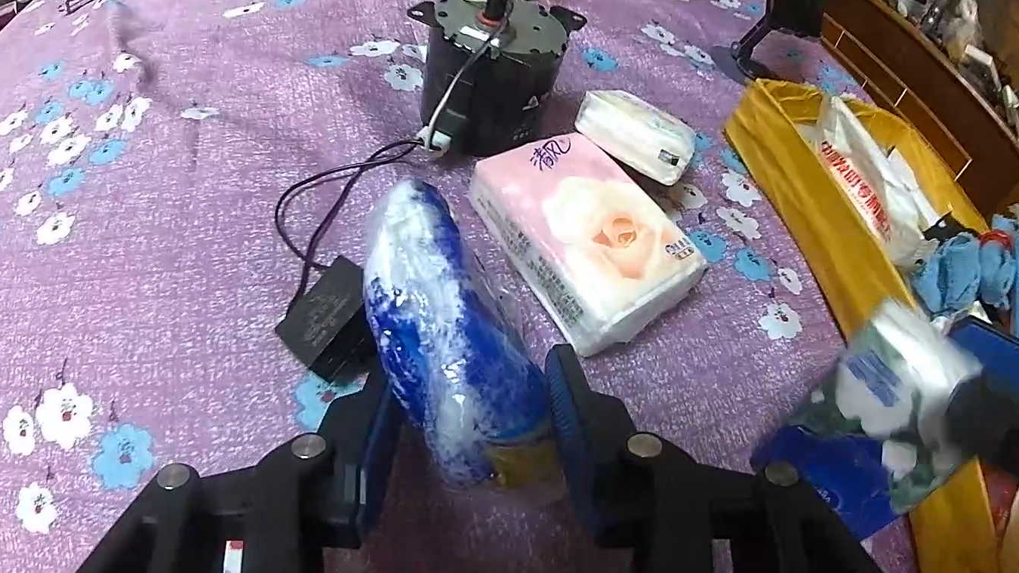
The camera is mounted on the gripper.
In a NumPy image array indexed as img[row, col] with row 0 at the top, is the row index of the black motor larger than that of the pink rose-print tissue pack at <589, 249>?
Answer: No.
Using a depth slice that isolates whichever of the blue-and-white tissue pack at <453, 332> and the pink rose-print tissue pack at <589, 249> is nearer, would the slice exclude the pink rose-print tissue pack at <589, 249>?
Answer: Yes.
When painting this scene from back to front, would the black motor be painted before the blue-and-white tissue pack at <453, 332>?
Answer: Yes.
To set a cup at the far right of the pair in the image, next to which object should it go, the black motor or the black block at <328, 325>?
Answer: The black motor.
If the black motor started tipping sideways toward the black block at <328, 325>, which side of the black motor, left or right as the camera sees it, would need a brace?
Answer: Left.
